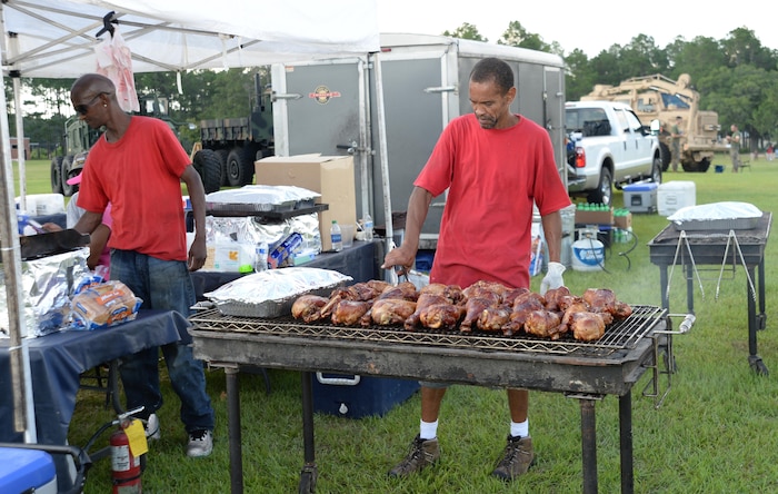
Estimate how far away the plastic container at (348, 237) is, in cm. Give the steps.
Endpoints: (344, 224), (344, 248)
Actual size ≈ 18.8 cm
Size in pixels = 248 − 224 = 24 px
Focal length ≈ 860 px
Distance from the camera = focal length × actual size / size in pixels = 860 × 18.8 / 24 = 673.7 cm
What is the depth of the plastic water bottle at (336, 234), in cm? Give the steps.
Endpoints: (334, 220), (337, 251)
Actual size ≈ 23.0 cm
Size in pixels = √((337 − 334)² + (251 − 220)²) = 31 px
Distance from the camera = focal length × actual size / size in pixels = 860 × 23.0 / 31 = 638.1 cm
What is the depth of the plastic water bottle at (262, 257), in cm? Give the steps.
Endpoints: (262, 242), (261, 271)
Actual size ≈ 18.9 cm
Size in pixels = √((262 − 261)² + (271 − 242)²) = 29 px
Distance from the camera = focal length × actual size / size in pixels = 860 × 18.9 / 29 = 560.5 cm
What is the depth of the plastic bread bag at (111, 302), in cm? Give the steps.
Endpoints: (70, 318), (141, 300)
Actual size ≈ 34.9 cm
Size in pixels = √((141 − 70)² + (318 − 300)²) = 73 px
Distance from the camera = focal length × actual size / size in pixels = 860 × 34.9 / 73 = 411.2 cm
